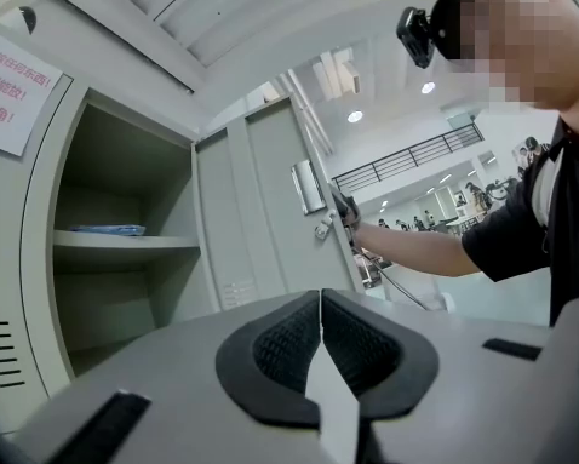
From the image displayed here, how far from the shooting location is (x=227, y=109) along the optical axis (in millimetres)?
1406

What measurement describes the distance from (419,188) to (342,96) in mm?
4143

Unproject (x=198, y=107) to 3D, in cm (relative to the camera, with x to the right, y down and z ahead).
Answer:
(-67.7, -84.1, 106.9)

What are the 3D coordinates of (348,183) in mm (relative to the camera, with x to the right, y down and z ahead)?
(2033, -1684, 5989)

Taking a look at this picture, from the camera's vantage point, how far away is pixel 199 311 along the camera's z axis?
42.8 centimetres

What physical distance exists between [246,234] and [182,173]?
288mm

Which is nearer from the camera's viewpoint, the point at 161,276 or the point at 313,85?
the point at 161,276

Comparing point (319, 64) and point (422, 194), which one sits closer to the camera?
point (319, 64)

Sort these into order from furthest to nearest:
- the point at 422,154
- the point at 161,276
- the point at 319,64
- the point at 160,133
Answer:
the point at 422,154 → the point at 319,64 → the point at 161,276 → the point at 160,133

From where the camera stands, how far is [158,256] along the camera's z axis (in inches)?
15.89

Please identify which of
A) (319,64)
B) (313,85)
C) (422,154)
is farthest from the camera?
(422,154)

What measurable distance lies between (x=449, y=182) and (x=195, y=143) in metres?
7.507

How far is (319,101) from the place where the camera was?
4061 mm

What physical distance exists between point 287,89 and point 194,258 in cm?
419.0

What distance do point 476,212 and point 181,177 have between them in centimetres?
479.5

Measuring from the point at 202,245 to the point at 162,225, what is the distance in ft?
0.863

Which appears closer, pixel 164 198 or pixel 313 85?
pixel 164 198

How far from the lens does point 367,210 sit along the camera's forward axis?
613.3 cm

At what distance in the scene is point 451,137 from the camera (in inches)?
171.05

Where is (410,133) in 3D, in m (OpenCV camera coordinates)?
(4.085, -3.333, 4.845)

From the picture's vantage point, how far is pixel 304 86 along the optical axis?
3544 mm

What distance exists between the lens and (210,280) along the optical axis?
33.5 centimetres

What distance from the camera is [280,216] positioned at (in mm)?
336
